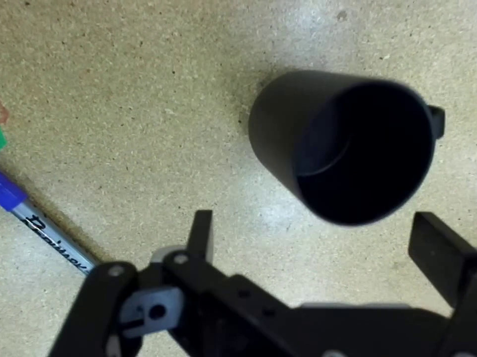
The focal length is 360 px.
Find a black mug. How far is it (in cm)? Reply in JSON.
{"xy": [346, 130], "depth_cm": 28.5}
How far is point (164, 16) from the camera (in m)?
0.242
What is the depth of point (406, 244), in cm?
35.9
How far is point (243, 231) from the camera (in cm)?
32.0
